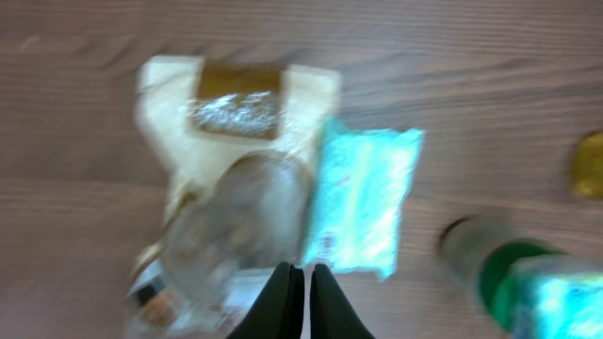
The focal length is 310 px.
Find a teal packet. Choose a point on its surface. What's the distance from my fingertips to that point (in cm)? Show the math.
Where the fingertips would meet: pixel (299, 278), depth ≈ 9.5 cm
Teal packet: pixel (369, 156), depth ≈ 24.0 cm
Forward = object depth - fingertip depth = 24.0 - 9.5 = 14.5 cm
Right of the fingertips ≈ 5.3 cm
Down from the fingertips ≈ -4.4 cm
Total distance = sqrt(forward^2 + right^2 + down^2) = sqrt(14.5^2 + 5.3^2 + (-4.4)^2) = 16.1 cm
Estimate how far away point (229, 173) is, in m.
0.236
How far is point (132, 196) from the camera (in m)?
0.270
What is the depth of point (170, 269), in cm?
23.1
